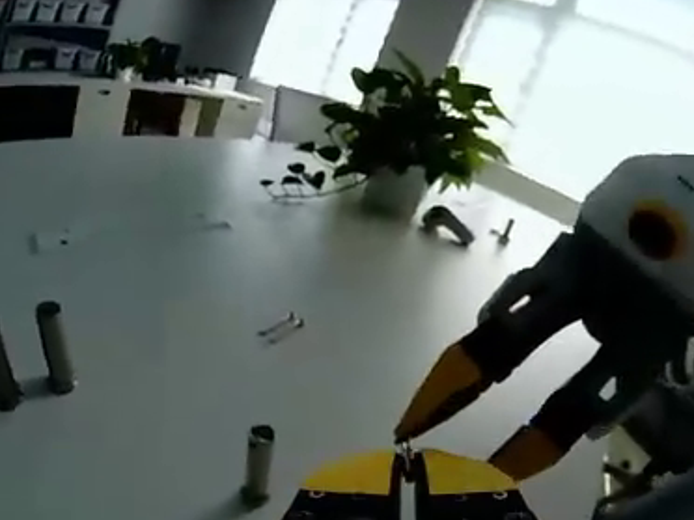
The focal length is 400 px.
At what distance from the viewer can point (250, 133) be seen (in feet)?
10.335

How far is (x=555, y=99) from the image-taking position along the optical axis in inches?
79.99

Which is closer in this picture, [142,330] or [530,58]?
[142,330]

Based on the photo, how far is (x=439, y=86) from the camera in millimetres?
781

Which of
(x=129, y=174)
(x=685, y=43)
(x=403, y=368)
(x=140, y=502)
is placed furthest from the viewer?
(x=685, y=43)

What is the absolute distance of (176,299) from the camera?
1.230ft

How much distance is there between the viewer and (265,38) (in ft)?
12.304

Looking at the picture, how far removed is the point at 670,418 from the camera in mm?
882

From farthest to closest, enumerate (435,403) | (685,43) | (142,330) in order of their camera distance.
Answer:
(685,43)
(142,330)
(435,403)

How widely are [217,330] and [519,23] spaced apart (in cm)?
267.7

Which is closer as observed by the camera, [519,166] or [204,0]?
[519,166]

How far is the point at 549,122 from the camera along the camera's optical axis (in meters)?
2.077

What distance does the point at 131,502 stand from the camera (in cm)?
17.6

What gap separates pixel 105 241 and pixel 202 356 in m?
0.240

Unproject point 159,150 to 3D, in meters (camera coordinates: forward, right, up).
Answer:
(0.860, -0.462, 0.268)

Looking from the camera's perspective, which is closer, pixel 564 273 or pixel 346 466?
pixel 346 466

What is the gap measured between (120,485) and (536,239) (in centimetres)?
123.1

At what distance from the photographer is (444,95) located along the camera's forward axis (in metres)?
0.799

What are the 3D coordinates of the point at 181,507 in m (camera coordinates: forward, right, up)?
(0.186, -0.104, -0.143)

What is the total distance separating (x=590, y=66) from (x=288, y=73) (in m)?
2.735

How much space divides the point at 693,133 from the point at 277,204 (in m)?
2.269

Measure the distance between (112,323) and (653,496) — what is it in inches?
18.74

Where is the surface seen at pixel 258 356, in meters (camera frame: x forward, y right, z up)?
(0.335, -0.079, -0.084)
